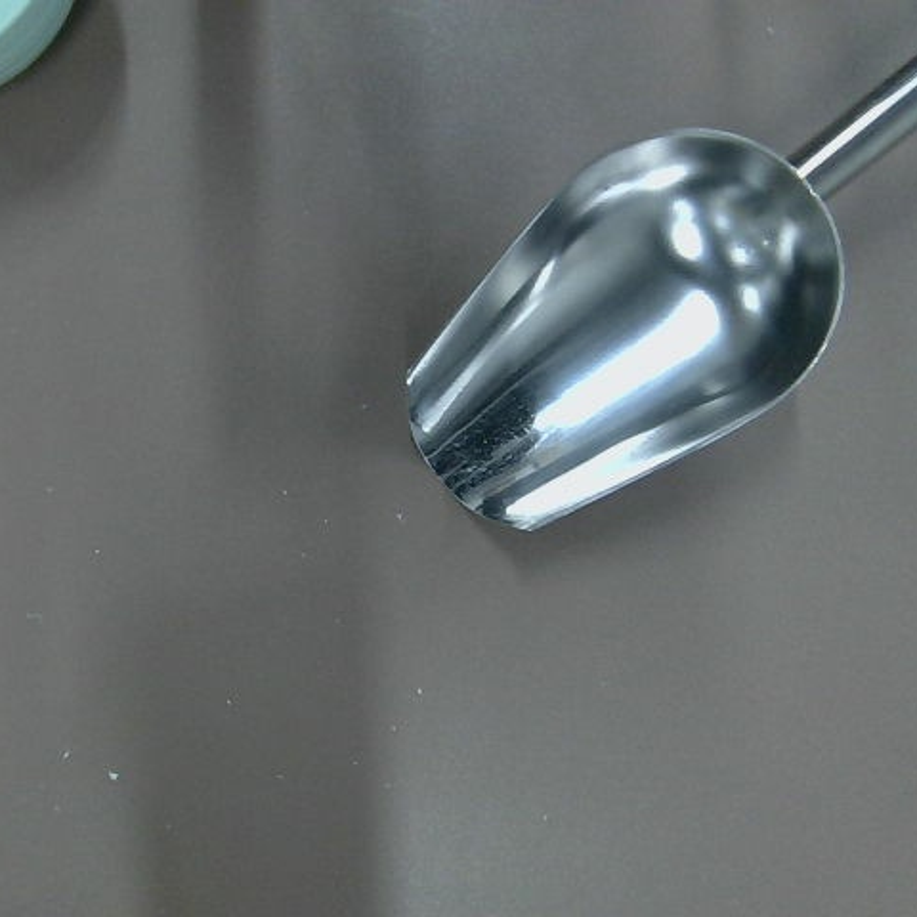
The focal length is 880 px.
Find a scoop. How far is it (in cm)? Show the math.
Pixel: (635, 323)
Edge pixels: (640, 141), (770, 403)
Apparent span = sqrt((770 - 640)^2 + (403 - 141)^2) = 292 px
True span ≈ 9.7 cm
Depth = focal length * true span / apparent span = 880 * 9.7 / 292 = 29.2 cm
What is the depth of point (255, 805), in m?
0.324
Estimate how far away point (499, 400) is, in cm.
30.9
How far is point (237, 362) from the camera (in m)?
0.338
